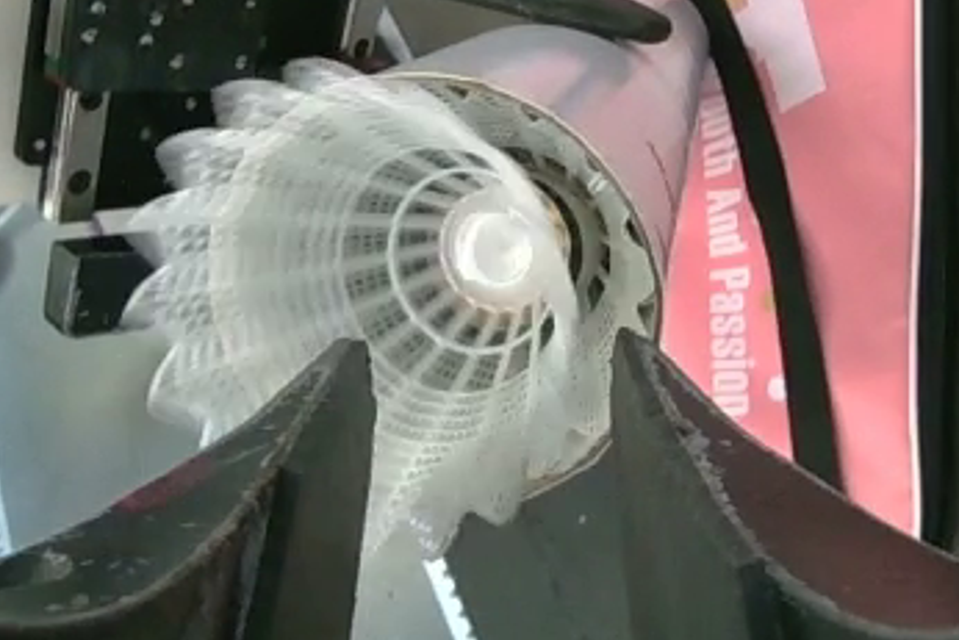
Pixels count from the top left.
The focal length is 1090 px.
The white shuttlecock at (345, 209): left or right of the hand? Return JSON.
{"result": "left"}
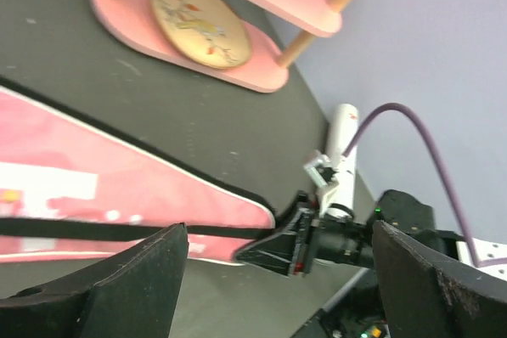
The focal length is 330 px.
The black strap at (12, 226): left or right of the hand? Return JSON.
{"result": "left"}
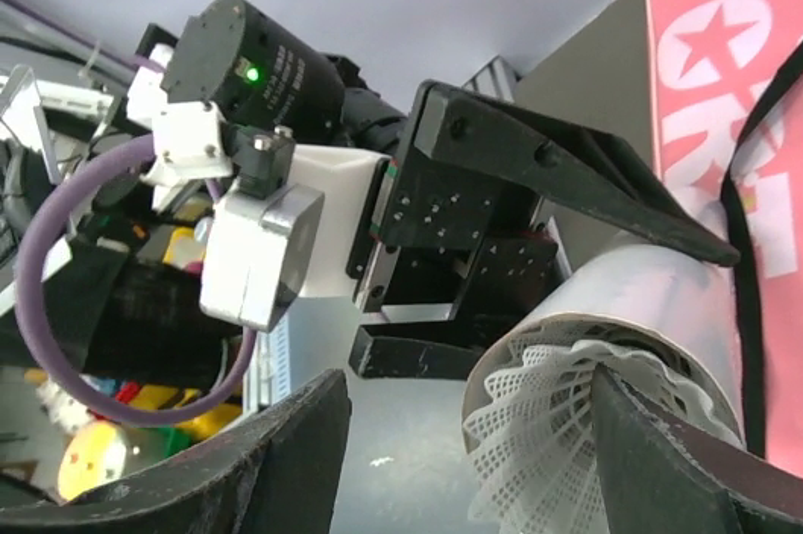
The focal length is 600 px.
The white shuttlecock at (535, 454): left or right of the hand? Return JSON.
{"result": "right"}
